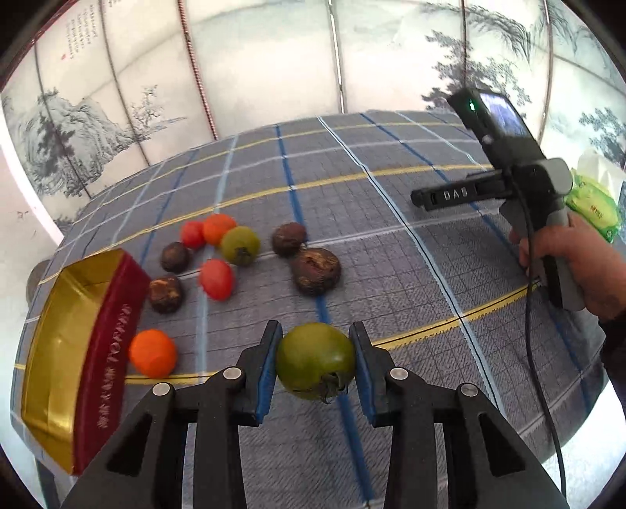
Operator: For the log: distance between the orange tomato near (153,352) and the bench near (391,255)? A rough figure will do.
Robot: 21 cm.
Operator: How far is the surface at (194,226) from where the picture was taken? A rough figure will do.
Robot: 23 cm.
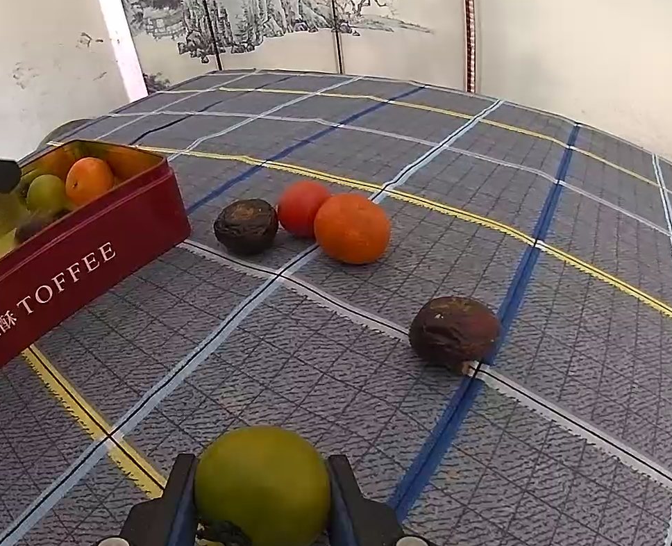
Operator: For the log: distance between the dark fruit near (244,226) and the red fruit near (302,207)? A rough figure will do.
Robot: 3 cm.
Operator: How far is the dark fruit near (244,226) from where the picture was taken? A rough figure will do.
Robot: 22 cm.
